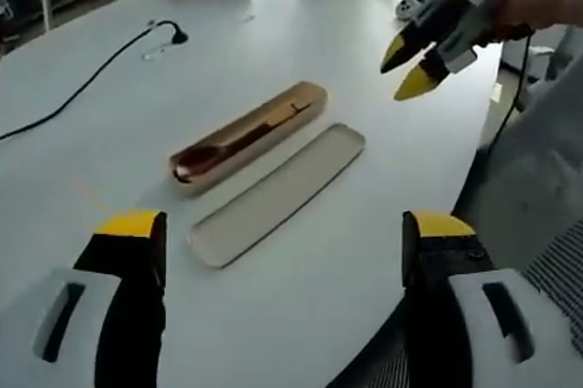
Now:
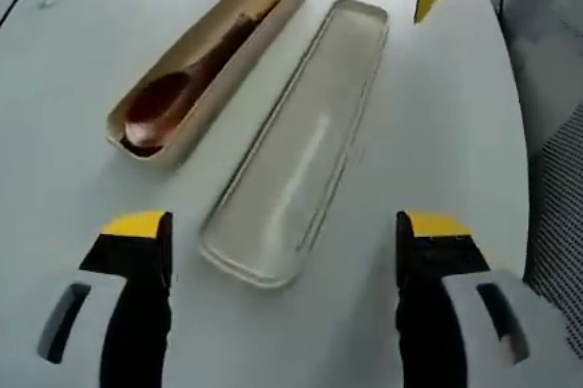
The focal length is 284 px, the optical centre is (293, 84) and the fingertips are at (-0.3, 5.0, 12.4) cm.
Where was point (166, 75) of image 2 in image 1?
[206, 147]
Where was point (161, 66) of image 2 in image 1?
[207, 140]
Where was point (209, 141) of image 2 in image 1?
[216, 188]
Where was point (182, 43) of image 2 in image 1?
[223, 130]
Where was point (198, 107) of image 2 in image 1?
[218, 169]
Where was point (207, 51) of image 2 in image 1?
[234, 140]
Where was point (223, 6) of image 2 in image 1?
[254, 113]
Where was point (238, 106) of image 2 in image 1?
[240, 175]
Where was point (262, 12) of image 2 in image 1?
[278, 122]
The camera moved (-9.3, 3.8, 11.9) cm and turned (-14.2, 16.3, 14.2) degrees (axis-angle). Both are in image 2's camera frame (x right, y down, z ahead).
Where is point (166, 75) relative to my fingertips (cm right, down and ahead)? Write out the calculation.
Same point in image 1: (206, 147)
Lens distortion: too large to triangulate
Estimated depth: about 17.3 cm
Right of the camera: about -8.3 cm
Down from the camera: about -0.6 cm
From the fingertips = (right, down, depth) - fingertips = (-8.3, -0.6, 17.3) - (-0.3, 5.0, 12.4) = (-8.0, -5.6, 4.9) cm
Would closing now pinch that exact spot? no
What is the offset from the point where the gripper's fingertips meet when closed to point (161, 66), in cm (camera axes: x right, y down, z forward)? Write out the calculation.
Same point in image 1: (207, 140)
Lens distortion: too large to triangulate
Estimated depth: about 18.0 cm
Right of the camera: about -9.1 cm
Down from the camera: about -1.3 cm
From the fingertips = (right, down, depth) - fingertips = (-9.1, -1.3, 18.0) - (-0.3, 5.0, 12.4) = (-8.8, -6.3, 5.6) cm
Would closing now pinch that exact spot? no
